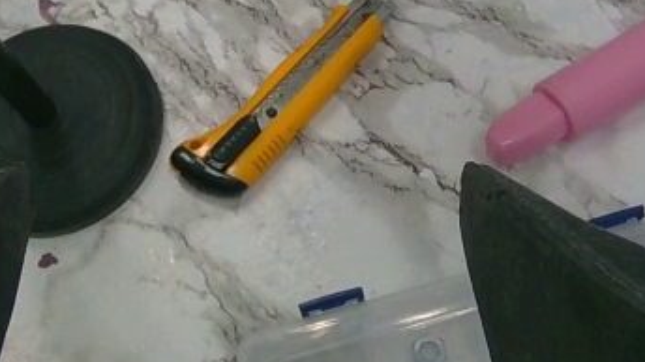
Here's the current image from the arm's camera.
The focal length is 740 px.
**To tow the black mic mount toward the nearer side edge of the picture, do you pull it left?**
Yes

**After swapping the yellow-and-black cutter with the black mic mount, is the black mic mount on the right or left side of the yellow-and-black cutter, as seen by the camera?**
Right

